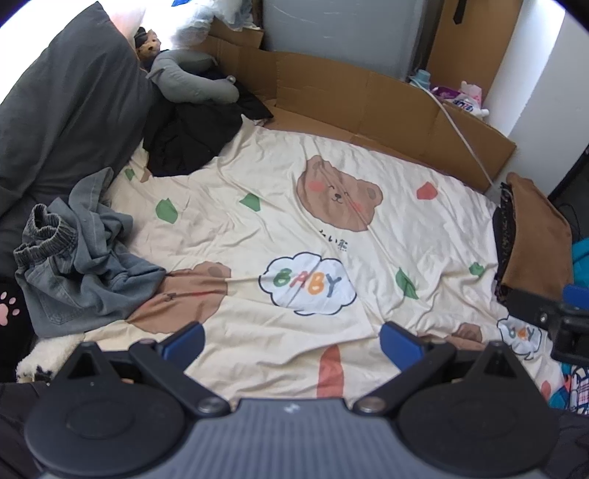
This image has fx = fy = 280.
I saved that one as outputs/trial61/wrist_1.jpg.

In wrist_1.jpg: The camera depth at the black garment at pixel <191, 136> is 25 in.
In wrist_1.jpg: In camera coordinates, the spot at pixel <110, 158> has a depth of 24 in.
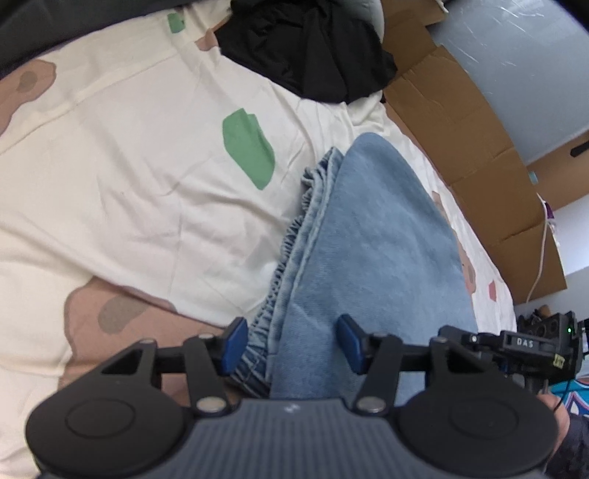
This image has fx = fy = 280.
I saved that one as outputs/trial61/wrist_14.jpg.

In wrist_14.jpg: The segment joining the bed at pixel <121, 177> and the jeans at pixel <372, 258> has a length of 8 in.
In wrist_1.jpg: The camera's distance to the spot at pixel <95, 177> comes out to 22 in.
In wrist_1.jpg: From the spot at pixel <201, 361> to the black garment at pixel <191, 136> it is 22 in.
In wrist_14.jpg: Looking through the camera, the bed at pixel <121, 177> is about 6 in away.
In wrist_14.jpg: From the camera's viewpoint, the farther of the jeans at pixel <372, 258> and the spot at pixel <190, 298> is the jeans at pixel <372, 258>.
